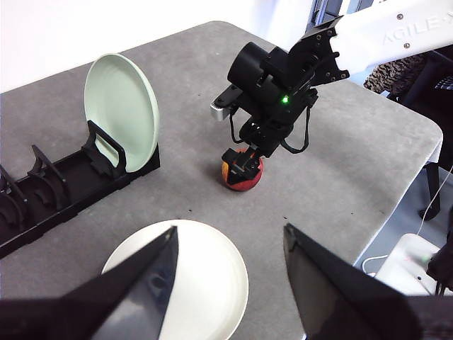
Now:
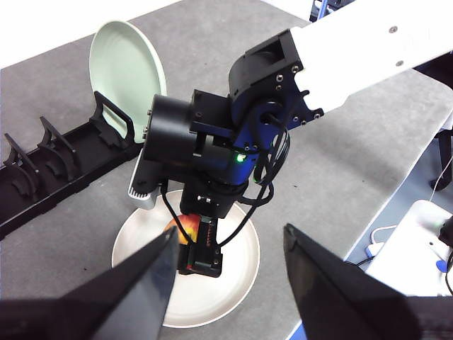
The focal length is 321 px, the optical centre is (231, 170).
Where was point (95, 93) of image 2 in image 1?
[89, 122]
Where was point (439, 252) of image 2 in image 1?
[427, 286]
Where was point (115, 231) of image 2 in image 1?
[101, 263]
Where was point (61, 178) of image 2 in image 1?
[50, 207]
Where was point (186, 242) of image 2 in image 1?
hidden
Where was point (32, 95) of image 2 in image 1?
[25, 122]
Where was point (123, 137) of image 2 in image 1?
[114, 166]
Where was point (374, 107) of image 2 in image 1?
[361, 140]
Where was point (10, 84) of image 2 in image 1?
[4, 111]
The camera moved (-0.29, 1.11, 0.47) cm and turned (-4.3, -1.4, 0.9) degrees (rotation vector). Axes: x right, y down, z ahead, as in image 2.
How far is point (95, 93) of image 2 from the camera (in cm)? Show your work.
Same point in image 1: (89, 122)
Lens distortion: small
With the camera's turn undone = (89, 122) rotated by (4.3, 1.4, -0.9) degrees = (95, 100)
Shift in y = 100 − 93 = 7 px, too small to triangulate
Depth ≈ 56.5 cm
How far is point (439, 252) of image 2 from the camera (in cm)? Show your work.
Same point in image 1: (427, 286)
Lens distortion: small
With the camera's turn undone = (427, 286) rotated by (4.3, 1.4, -0.9) degrees = (435, 258)
Shift in y = 258 − 252 = 6 px, too small to triangulate
Depth ≈ 48.4 cm
